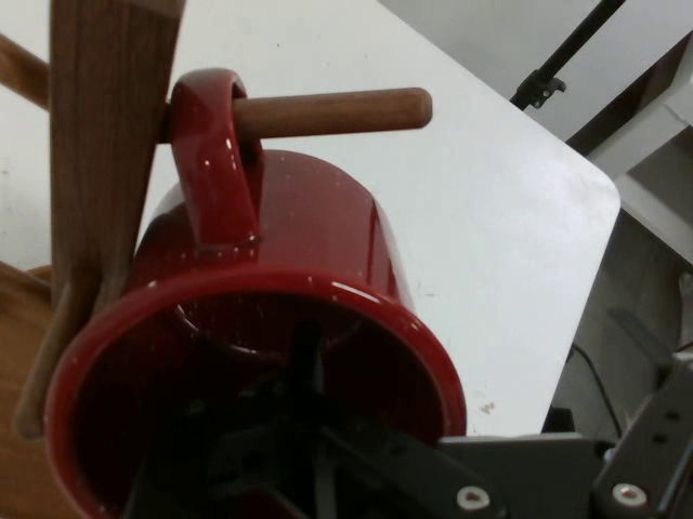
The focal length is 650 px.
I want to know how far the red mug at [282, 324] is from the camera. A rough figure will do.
Approximately 10 inches

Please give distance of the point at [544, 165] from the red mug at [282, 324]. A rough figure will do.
Approximately 17 inches

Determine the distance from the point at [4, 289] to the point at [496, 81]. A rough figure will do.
Approximately 41 inches

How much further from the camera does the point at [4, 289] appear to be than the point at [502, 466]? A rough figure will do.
Approximately 5 inches

